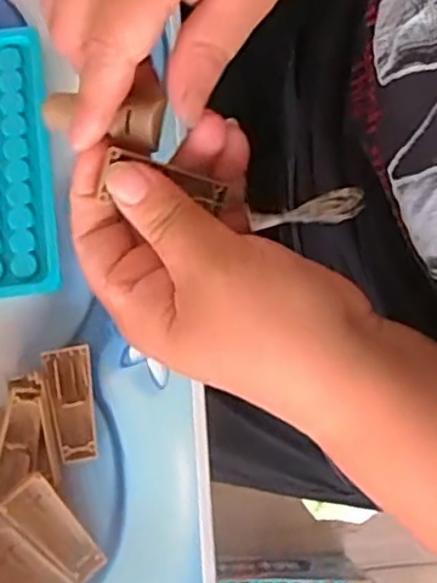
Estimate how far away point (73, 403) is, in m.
0.32
